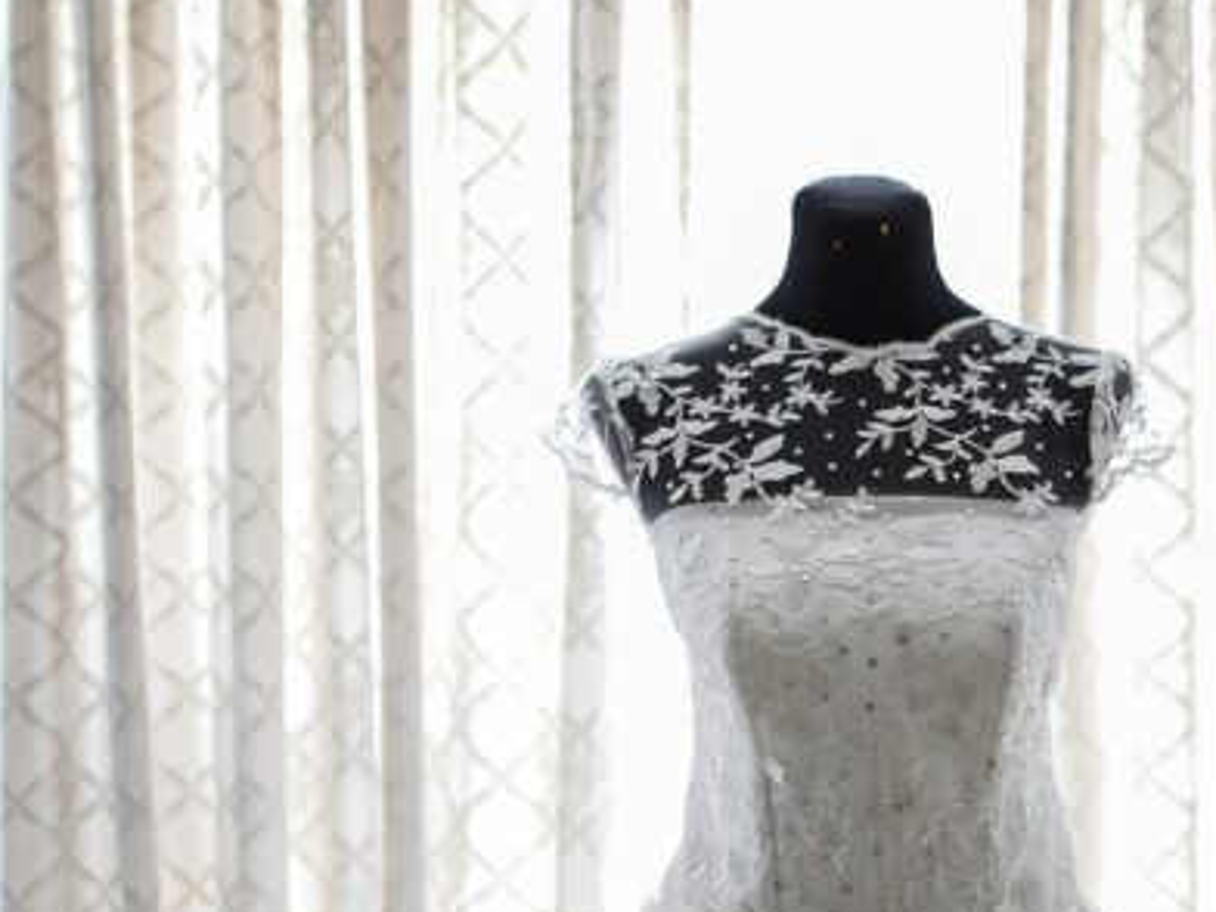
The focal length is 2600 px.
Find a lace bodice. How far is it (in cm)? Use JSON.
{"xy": [876, 628], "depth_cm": 174.9}
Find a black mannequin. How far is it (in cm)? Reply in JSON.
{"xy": [836, 311], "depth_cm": 186.6}
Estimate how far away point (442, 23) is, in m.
2.276
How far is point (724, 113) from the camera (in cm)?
239.0
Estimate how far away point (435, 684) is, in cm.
232.4
